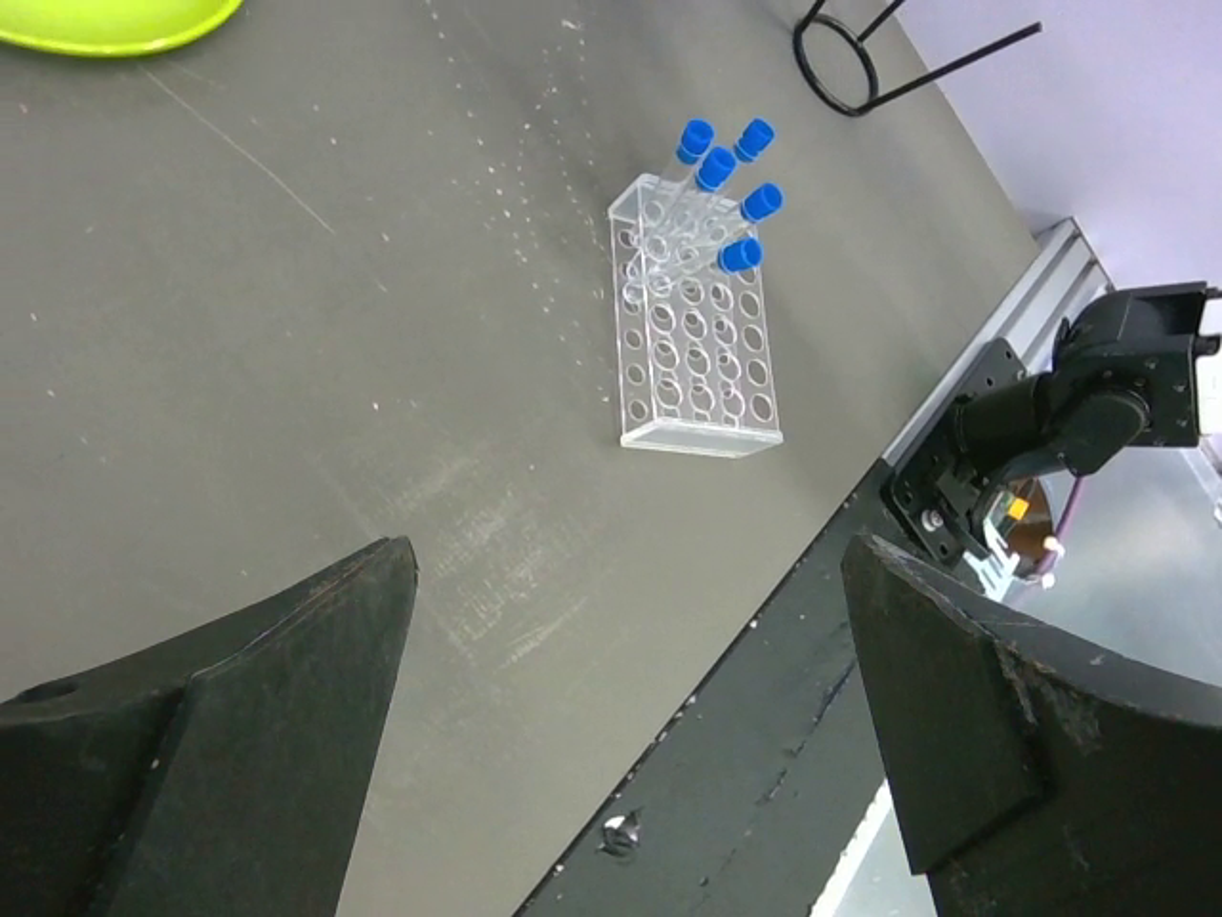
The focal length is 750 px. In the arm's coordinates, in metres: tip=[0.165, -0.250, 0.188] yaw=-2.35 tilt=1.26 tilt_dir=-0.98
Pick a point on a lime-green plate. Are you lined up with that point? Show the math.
Lime-green plate: pixel (58, 37)
Spot straight below the gripper: (403, 635)
Gap right in the image ≈ -0.150 m
Gap up in the image ≈ 0.200 m
Image right, in the arm's axes = (cos(yaw), sin(yaw)) = (cos(-2.35), sin(-2.35)) = (-0.703, -0.711)
Image up, in the arm's axes = (-sin(yaw), cos(yaw)) = (0.711, -0.703)
Move = gap right * image right + gap up * image up = -0.150 * (-0.703, -0.711) + 0.200 * (0.711, -0.703) = (0.248, -0.034) m
Goal = tip + move = (0.165, -0.250) + (0.248, -0.034) = (0.413, -0.284) m
Length of the move = sqrt(0.248^2 + (-0.034)^2) = 0.250 m
Lined up (within 0.02 m)? 0.250 >= 0.02, so no
